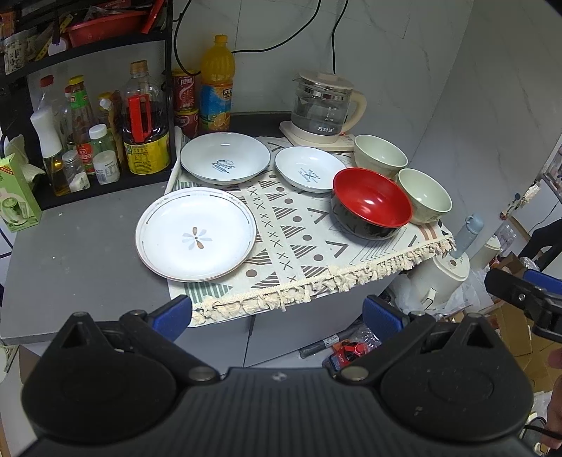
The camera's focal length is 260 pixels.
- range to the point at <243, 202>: 492 millimeters
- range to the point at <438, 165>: 1057 millimeters
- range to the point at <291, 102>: 723 millimeters
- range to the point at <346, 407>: 46 millimeters
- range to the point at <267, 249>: 430 millimeters
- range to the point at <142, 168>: 470 millimeters
